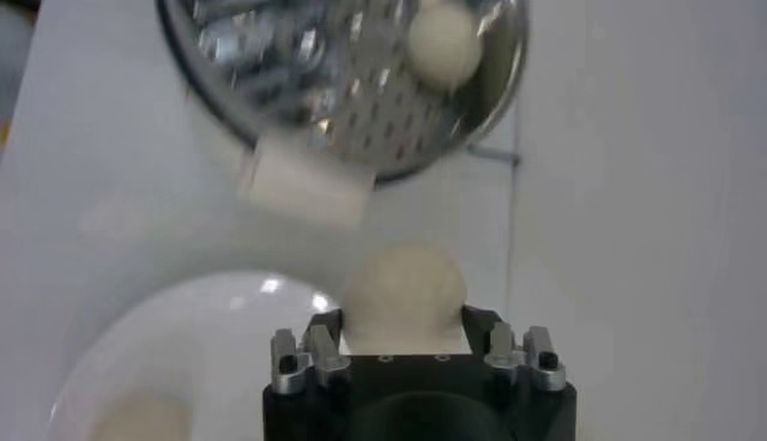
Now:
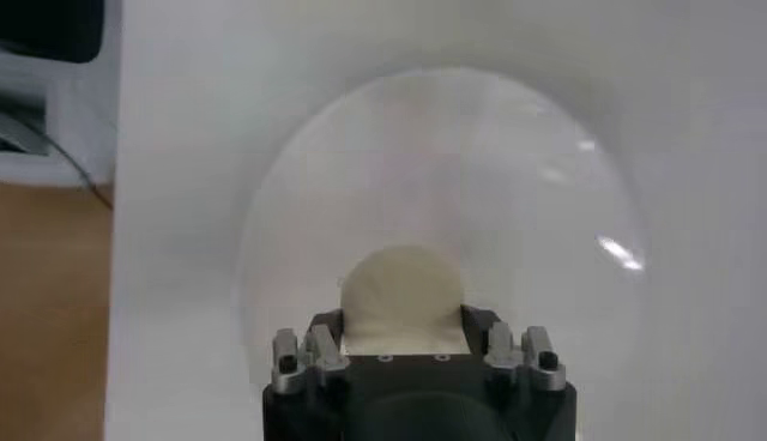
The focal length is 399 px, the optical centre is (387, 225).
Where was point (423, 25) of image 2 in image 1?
[222, 272]
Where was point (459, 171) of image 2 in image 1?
[238, 377]
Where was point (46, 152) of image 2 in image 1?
out of view
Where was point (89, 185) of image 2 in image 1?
out of view
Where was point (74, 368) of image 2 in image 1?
out of view
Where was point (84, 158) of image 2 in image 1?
out of view
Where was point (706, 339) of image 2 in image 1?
out of view
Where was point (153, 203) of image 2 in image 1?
out of view
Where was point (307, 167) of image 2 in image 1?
[111, 382]
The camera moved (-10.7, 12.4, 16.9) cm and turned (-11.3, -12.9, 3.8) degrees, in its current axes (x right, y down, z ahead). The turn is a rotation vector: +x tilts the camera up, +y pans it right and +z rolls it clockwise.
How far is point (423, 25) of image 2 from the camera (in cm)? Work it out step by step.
Match in image 1: (222, 272)
Lens distortion: small
Without the rotation = (222, 272) rotated by (11.3, 12.9, -3.8) degrees = (321, 200)
Shift in y = 200 - 25 = 175 px
Pixels from centre = 200 - 225 = -25 px
Depth = (focal length * move down - pixels from centre * move ahead) / shift = (399 * 12.4 - (-25) * 16.9) / 175 = (4947.6 - (-422.5)) / 175 = 5370.1 / 175 = 30.7 cm
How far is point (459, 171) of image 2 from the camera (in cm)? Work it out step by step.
Match in image 1: (238, 377)
Lens distortion: small
Without the rotation = (238, 377) rotated by (11.3, 12.9, -3.8) degrees = (346, 292)
Shift in y = 292 - 171 = 121 px
Pixels from centre = 292 - 225 = 67 px
Depth = (focal length * move down - pixels from centre * move ahead) / shift = (399 * 12.4 - 67 * 16.9) / 121 = (4947.6 - 1132.3) / 121 = 3815.3 / 121 = 31.5 cm
